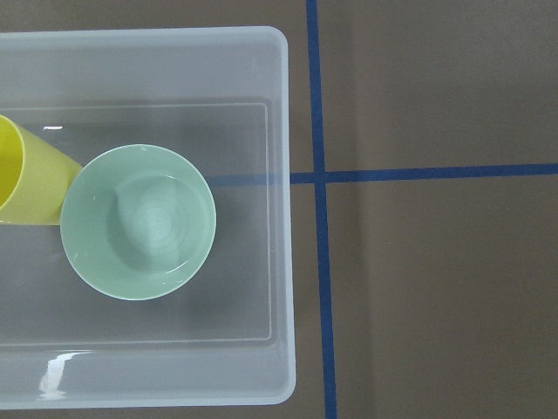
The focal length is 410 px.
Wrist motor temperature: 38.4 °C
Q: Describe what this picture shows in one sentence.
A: A pale green bowl and a yellow cup sit in a translucent plastic bin on a brownish-grey surface marked with crossing blue lines.
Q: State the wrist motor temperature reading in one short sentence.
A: The wrist motor temperature is 38.4 °C.
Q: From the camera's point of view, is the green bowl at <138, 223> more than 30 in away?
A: no
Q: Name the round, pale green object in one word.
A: Bowl
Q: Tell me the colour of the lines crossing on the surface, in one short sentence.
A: The lines are blue.
